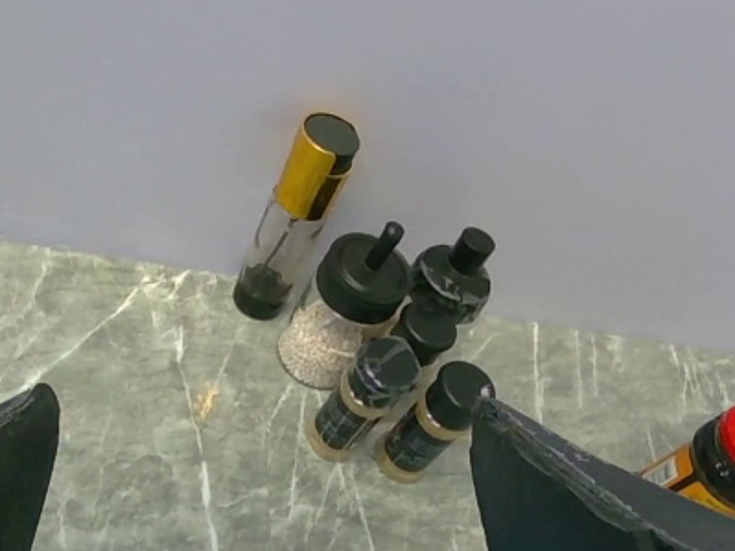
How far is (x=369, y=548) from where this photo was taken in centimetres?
47.6

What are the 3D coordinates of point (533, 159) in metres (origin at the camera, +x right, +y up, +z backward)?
(0.117, 0.082, -0.538)

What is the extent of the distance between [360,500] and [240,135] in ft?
0.86

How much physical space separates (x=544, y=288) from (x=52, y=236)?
16.29 inches

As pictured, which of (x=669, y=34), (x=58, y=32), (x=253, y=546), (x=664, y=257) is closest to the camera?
(x=58, y=32)

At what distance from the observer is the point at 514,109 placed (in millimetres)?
501

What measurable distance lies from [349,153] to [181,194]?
13.4 cm

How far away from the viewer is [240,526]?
1.475 feet

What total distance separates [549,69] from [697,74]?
101 millimetres

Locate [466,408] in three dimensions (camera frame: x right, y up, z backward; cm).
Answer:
(6.1, -8.2, -45.1)

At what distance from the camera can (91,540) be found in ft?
1.33

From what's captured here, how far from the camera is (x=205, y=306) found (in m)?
0.55

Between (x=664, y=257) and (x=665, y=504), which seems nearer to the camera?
(x=665, y=504)

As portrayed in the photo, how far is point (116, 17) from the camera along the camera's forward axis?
40.9cm

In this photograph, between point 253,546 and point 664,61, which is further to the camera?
point 664,61

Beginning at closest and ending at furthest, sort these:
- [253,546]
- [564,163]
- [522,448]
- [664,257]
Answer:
[522,448], [253,546], [564,163], [664,257]

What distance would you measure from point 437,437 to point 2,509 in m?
0.38

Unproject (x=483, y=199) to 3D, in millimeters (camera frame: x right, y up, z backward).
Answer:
(86, 56, -561)

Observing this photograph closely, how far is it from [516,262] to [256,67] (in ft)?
0.93

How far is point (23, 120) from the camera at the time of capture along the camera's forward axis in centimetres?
44.7

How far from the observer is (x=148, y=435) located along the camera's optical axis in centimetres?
46.3

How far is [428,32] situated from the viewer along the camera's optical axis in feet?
1.47

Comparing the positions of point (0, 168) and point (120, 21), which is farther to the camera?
point (0, 168)
